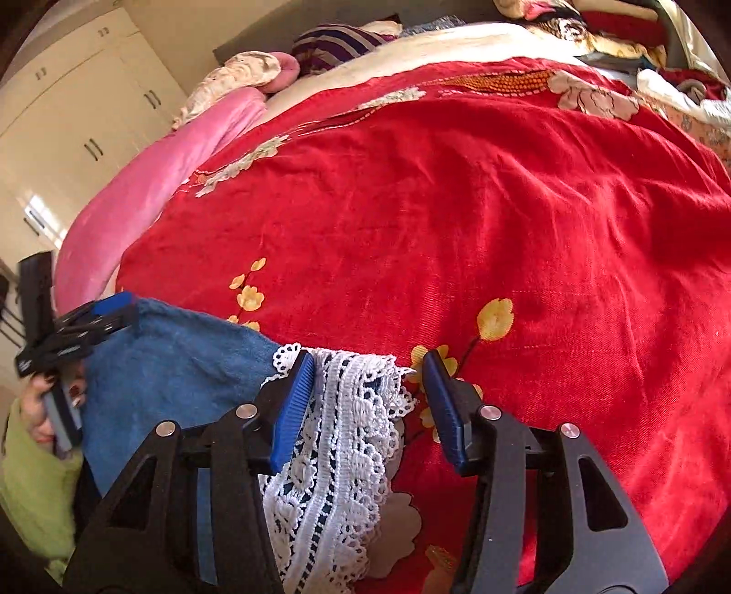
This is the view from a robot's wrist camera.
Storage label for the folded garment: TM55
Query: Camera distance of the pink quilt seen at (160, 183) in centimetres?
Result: 62.5
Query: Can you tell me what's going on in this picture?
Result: A gripper is held over a bed with a red floral cover, near a blue piece of fabric with white lace, while a person's hand holds another gripper at the left.
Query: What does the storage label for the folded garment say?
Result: The storage label says TM55.
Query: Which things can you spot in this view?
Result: I can see a bed with a floral cover, a blue cloth with lace trim, a pink bolster-like bundle, a striped pillow, piles of folded fabric, cupboards, grippers and someone's hand.
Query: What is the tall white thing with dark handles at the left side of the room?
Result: It is a white wardrobe with several doors.
